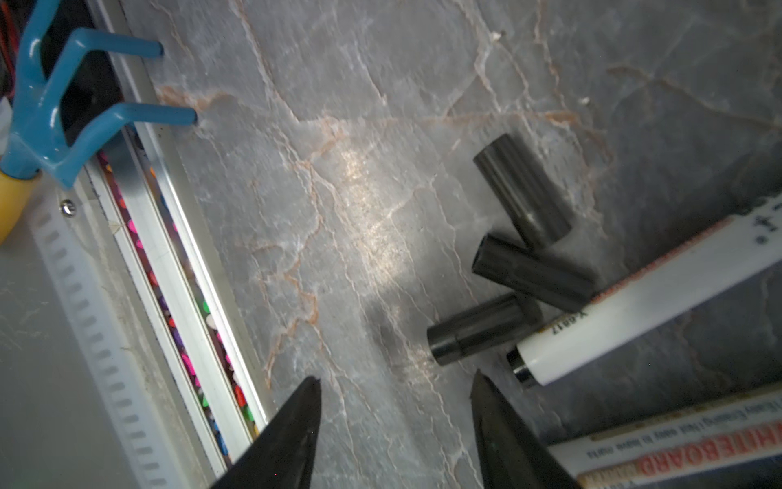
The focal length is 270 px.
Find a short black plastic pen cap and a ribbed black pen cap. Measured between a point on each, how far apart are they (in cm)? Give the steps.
Short black plastic pen cap: pixel (503, 320), depth ~ 9.1 cm
Ribbed black pen cap: pixel (503, 161), depth ~ 8.2 cm
Difference in the image plane ~ 4.7 cm
Depth difference = 9.1 - 8.2 = 0.9 cm
Distance = sqrt(difference in the image plane**2 + depth difference**2) = sqrt(4.7**2 + 0.9**2) = 4.8 cm
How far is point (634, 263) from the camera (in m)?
0.087
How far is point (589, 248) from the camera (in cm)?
9.0
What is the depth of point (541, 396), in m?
0.102
